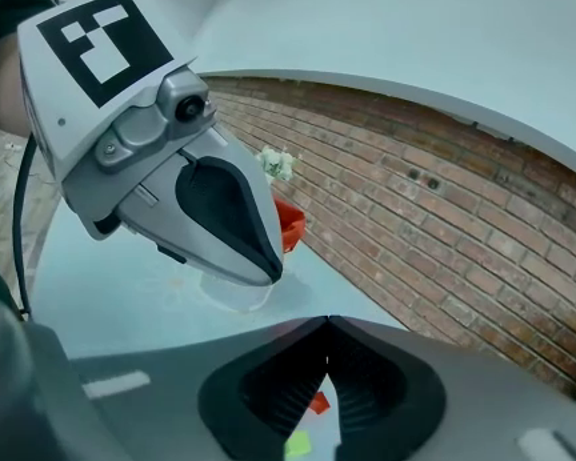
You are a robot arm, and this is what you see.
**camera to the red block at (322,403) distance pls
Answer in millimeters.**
260 mm

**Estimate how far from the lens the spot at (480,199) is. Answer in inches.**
16 in

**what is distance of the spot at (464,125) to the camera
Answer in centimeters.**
43 cm

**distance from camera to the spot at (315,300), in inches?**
21 in

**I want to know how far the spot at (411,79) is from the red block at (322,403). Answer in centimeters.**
80 cm

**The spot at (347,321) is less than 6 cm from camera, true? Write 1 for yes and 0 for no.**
0

